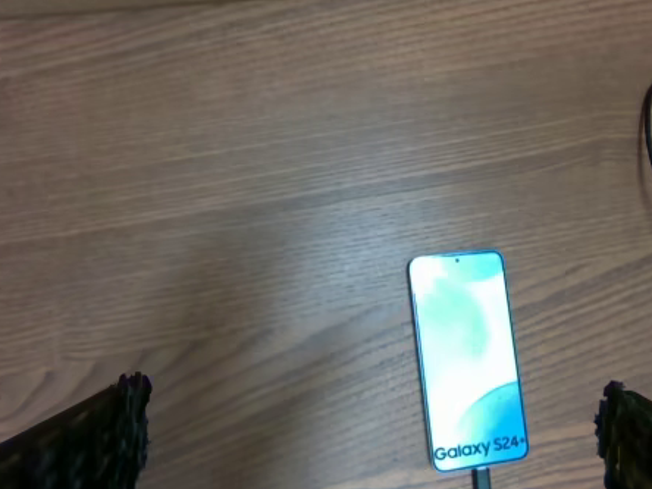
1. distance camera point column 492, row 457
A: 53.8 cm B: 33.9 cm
B
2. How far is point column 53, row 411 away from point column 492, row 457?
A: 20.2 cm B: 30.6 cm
B
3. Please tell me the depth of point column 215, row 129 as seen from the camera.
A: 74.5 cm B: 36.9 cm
B
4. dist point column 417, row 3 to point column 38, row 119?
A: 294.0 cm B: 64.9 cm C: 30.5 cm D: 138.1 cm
C
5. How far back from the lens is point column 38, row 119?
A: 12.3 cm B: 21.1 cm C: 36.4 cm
C
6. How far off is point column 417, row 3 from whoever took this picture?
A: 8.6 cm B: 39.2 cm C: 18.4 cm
B
